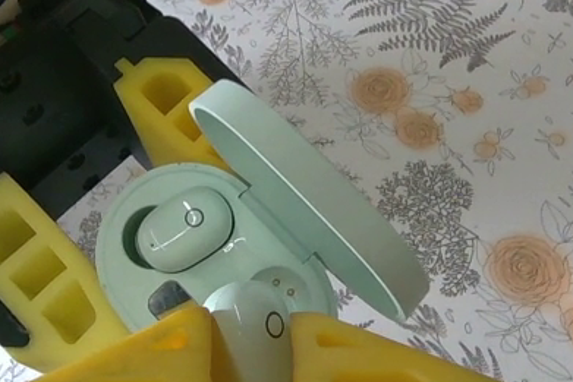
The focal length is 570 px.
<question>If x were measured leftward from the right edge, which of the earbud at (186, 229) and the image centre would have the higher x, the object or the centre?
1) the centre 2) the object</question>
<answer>2</answer>
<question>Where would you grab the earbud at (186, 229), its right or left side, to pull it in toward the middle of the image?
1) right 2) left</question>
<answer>1</answer>
